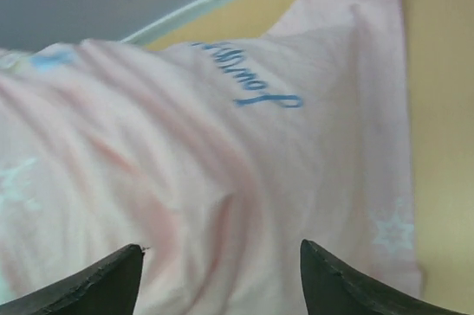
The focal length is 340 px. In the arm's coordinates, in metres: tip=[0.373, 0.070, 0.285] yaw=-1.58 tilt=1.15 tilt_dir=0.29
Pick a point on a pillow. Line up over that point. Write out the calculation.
Pillow: pixel (210, 155)
Where the gripper would land: (364, 259)
Error right in the image: about -0.049 m
Error up in the image: about 0.068 m
Image right, in the arm's axes = (cos(yaw), sin(yaw)) = (cos(-1.58), sin(-1.58)) = (-0.009, -1.000)
Image up, in the arm's axes = (-sin(yaw), cos(yaw)) = (1.000, -0.009)
Move = error right * image right + error up * image up = -0.049 * (-0.009, -1.000) + 0.068 * (1.000, -0.009) = (0.068, 0.048) m
Goal = tip + move = (0.373, 0.070) + (0.068, 0.048) = (0.441, 0.118) m
Length of the move = sqrt(0.068^2 + 0.048^2) = 0.083 m
Lined up before the move (within 0.02 m)? 0.083 >= 0.02, so no
